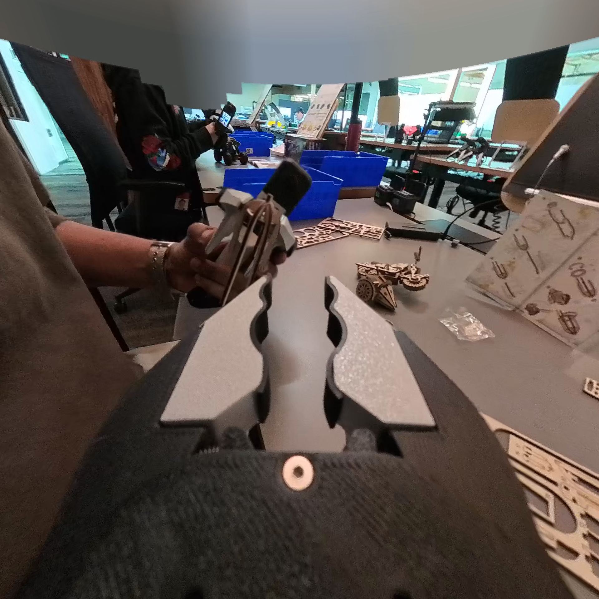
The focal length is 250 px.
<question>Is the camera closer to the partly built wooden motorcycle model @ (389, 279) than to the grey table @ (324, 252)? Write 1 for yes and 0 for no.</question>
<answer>1</answer>
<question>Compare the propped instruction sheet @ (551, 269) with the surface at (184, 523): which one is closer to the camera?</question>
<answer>surface at (184, 523)</answer>
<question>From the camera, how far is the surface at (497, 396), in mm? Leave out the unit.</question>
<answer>273</answer>
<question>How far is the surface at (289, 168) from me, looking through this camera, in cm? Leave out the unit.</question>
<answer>29.7</answer>
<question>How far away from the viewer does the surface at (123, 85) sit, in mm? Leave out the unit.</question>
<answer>902</answer>
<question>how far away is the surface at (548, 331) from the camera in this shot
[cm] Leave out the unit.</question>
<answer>36.3</answer>
